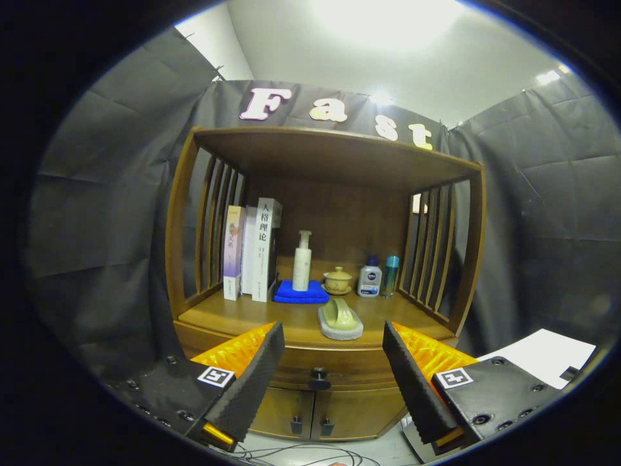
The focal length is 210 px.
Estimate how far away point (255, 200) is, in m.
0.582
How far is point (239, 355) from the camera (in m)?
0.089
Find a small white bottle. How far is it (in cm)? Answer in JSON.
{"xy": [370, 272], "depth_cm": 55.1}
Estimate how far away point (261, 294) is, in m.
0.431
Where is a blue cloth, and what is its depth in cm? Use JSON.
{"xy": [313, 296], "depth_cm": 47.5}
